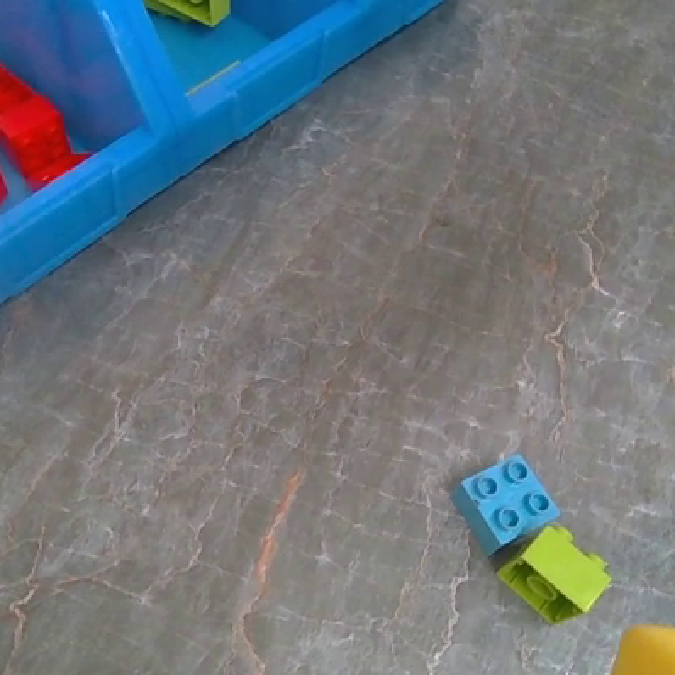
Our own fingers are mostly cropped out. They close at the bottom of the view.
Q: For the next grasp on the bins near 61,238, shift left or shift right?
A: left
Q: Forward distance along the tool axis, fingertips to the bins near 61,238? (in cm) Roughly is fine.
A: 26
